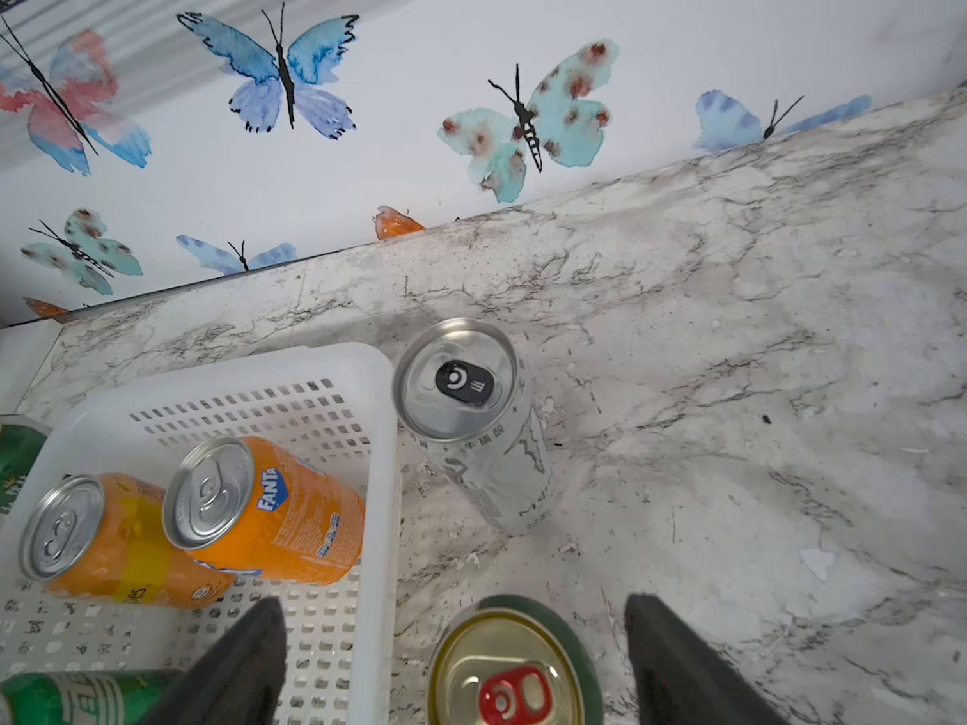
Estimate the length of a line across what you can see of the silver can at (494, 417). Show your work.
True span: about 4.8 cm
Endpoints: (432, 462), (531, 391)
Span in pixels = sqrt((531 - 432)^2 + (462 - 391)^2) = 122 px
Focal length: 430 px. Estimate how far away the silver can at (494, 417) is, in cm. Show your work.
Distance from the camera = focal length * true span / span in pixels = 430 * 4.8 / 122 = 16.9 cm
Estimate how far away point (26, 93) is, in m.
0.38
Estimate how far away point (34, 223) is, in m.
0.49
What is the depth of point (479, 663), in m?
0.15
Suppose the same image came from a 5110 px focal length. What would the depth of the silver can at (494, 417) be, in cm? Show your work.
Distance from the camera = focal length * true span / span in pixels = 5110 * 4.8 / 122 = 201.0 cm
